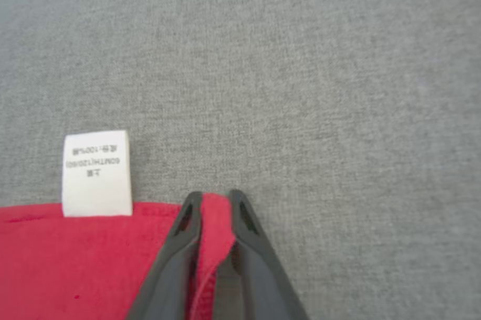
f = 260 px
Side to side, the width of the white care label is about 27 millimetres.
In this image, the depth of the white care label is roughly 99 millimetres.
